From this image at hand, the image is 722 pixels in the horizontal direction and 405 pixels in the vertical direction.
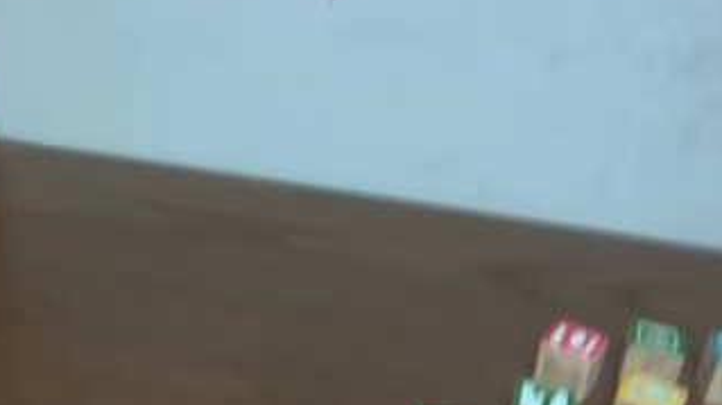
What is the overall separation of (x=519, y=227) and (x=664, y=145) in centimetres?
12.7

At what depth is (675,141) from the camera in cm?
57.8

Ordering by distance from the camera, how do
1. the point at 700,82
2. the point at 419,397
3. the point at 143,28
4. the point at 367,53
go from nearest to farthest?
the point at 419,397
the point at 700,82
the point at 367,53
the point at 143,28

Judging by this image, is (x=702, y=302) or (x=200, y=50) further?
(x=200, y=50)

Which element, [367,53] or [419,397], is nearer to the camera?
[419,397]

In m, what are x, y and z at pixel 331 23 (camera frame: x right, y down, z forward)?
(-0.025, -0.144, 0.612)

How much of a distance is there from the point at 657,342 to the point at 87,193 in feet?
1.517

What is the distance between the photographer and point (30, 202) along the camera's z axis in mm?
605

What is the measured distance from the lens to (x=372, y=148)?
642mm

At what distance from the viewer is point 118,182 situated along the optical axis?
65.4 centimetres

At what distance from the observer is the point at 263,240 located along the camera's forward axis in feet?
1.859

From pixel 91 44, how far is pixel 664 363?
546 millimetres

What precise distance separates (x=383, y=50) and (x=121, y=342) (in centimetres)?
31.5

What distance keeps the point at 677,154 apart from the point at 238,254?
0.347m

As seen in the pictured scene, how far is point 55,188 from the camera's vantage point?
0.632 meters

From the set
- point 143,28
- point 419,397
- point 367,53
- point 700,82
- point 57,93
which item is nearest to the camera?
point 419,397

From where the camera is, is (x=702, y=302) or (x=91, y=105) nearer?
(x=702, y=302)

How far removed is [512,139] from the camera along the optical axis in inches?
23.97

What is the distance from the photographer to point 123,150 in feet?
2.318

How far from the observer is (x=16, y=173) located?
657mm

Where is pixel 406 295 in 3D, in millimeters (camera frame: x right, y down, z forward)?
(31, 64, 506)

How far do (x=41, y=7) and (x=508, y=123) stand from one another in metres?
0.433

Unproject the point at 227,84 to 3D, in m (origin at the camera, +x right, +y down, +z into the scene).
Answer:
(-0.118, -0.103, 0.654)
